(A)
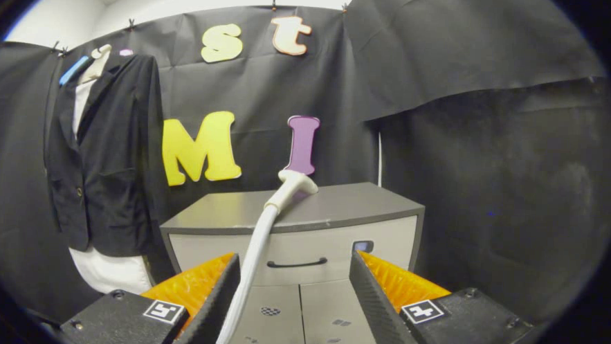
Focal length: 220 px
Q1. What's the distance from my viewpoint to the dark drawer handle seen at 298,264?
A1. 391 mm

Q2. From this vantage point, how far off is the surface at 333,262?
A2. 403 mm

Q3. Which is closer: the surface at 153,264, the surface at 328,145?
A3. the surface at 153,264

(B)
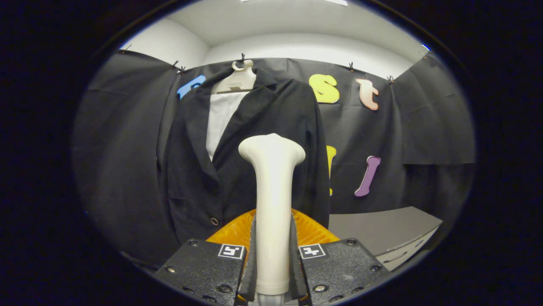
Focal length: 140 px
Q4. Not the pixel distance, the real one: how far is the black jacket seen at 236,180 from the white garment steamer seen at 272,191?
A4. 159 mm

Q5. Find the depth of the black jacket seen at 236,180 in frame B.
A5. 262 mm

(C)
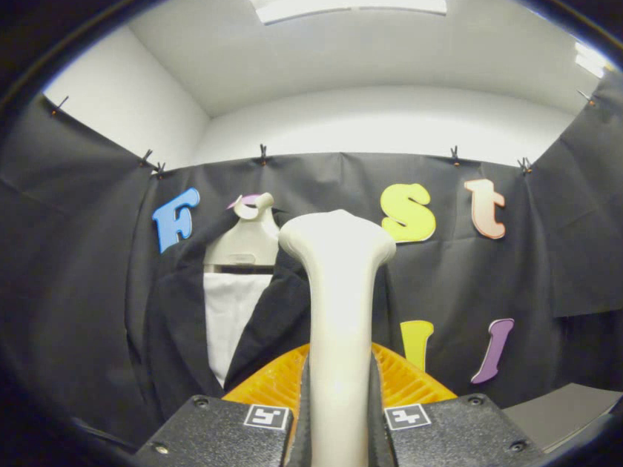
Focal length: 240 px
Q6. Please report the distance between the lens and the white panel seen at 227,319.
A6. 280 mm

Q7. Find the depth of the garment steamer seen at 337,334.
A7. 119 mm

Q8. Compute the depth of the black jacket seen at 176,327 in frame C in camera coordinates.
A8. 273 mm

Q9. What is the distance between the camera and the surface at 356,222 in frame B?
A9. 353 mm

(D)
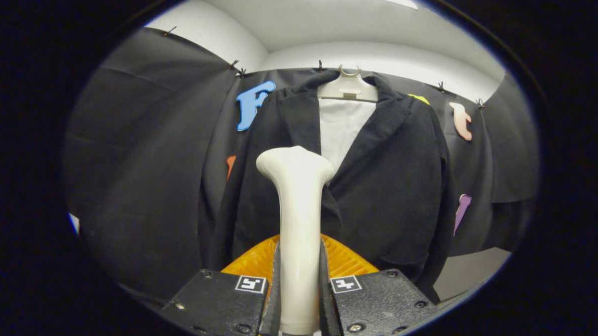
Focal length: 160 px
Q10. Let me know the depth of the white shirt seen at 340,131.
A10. 264 mm

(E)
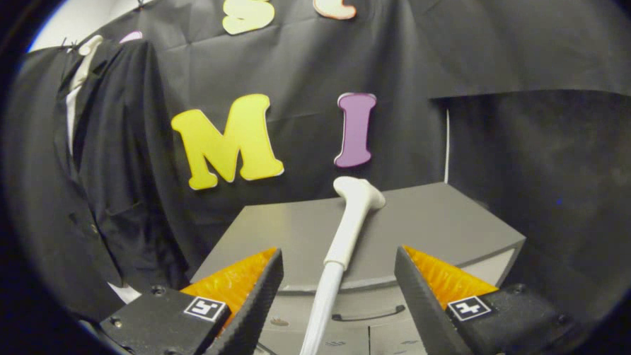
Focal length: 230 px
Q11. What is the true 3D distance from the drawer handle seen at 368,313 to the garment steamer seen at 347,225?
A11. 172 mm

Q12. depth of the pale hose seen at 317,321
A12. 211 mm

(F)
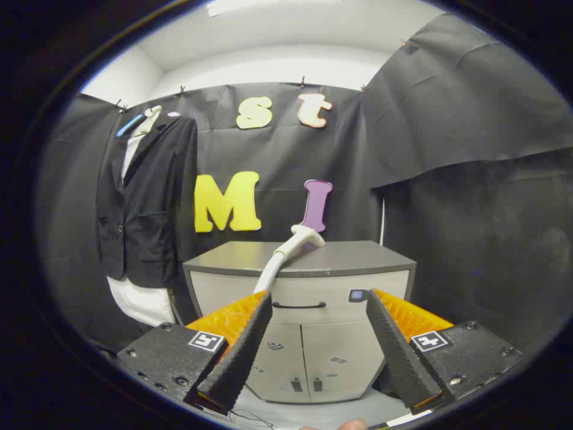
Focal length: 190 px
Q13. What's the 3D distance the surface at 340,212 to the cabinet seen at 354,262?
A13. 591 mm

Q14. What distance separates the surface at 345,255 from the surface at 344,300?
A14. 146 mm

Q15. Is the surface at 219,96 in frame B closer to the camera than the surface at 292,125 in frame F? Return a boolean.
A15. true

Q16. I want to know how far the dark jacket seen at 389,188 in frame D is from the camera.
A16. 215 mm

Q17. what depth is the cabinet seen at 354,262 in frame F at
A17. 406 mm

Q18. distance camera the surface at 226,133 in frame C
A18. 1839 mm

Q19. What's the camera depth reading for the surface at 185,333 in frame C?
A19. 270 mm

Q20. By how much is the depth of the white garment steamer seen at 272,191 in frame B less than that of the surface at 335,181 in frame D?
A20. 113 mm

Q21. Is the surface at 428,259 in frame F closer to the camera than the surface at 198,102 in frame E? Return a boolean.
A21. true

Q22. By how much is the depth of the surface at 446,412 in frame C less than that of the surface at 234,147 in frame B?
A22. 219 mm

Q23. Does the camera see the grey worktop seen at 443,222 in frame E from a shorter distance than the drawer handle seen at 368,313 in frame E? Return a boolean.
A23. false

